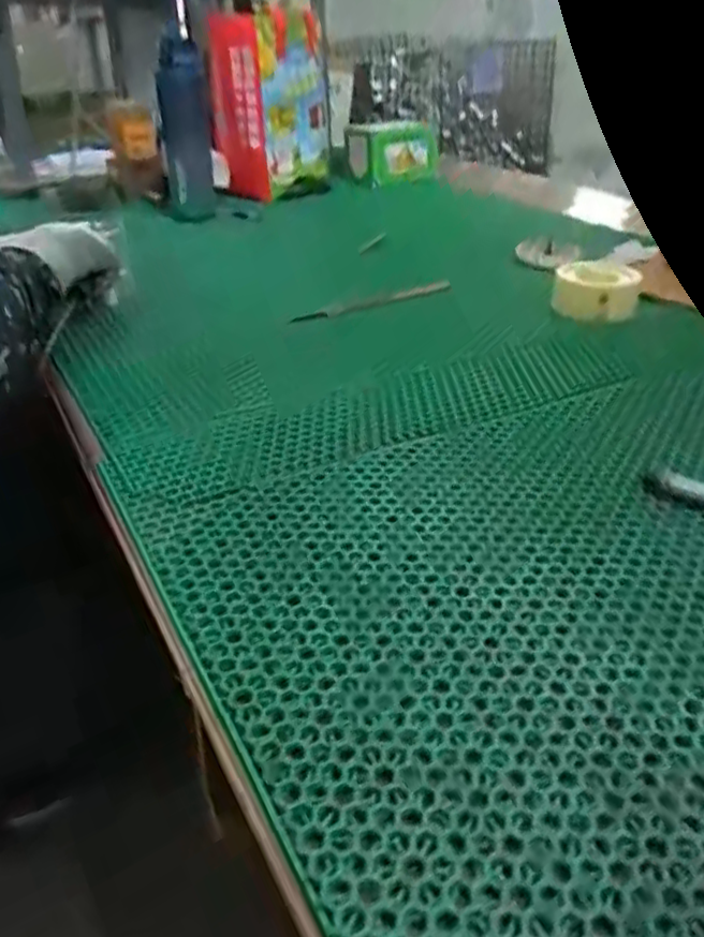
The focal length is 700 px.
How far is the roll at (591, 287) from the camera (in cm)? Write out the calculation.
Edge pixels: (552, 291), (640, 291)
True size ≈ 10.4 cm
Size in the image = 640 − 552 = 88 px
Depth = focal length × true size / size in the image = 700 × 10.4 / 88 = 82.7 cm
